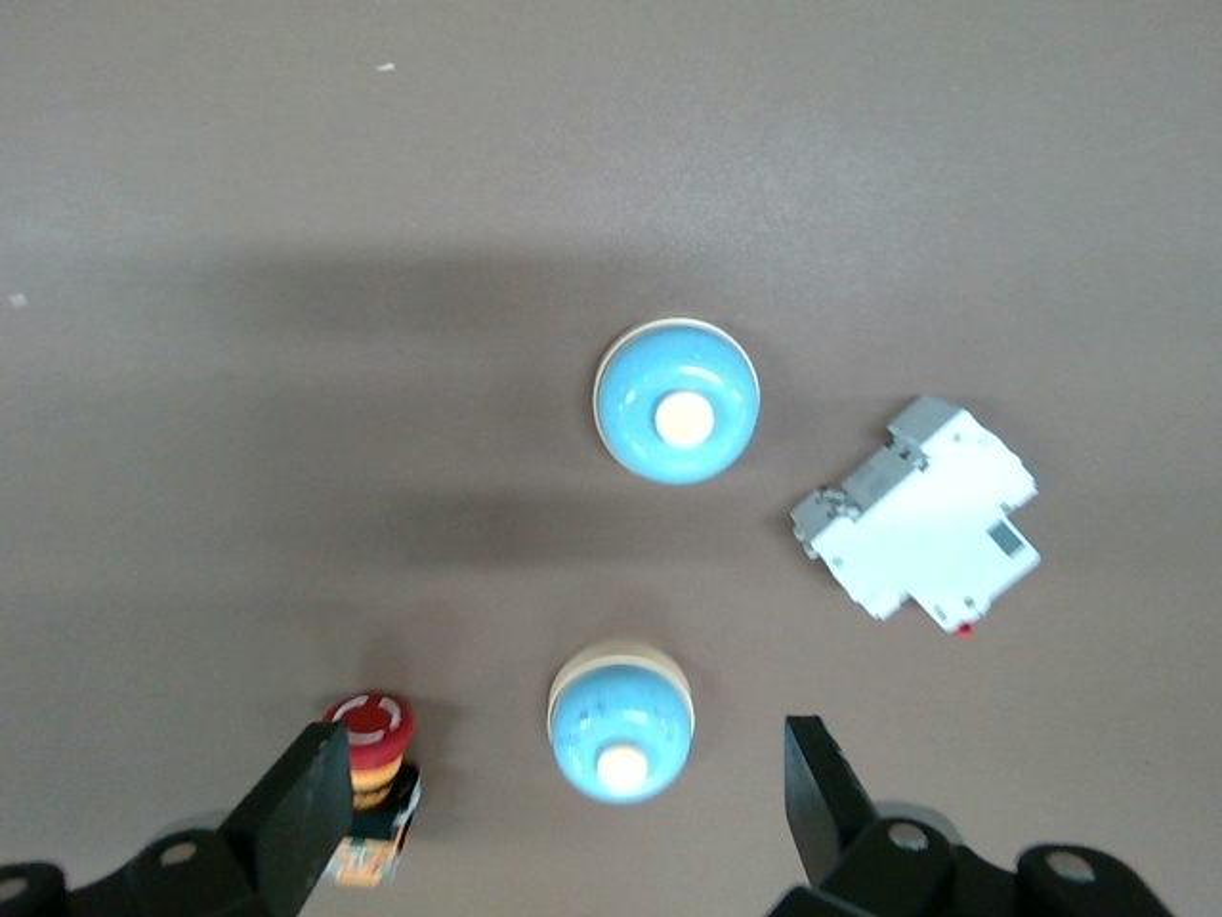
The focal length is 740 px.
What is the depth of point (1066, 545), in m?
0.308
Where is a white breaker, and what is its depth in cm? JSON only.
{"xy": [917, 537], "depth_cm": 27.1}
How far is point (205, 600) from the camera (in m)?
0.314
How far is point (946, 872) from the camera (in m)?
0.097
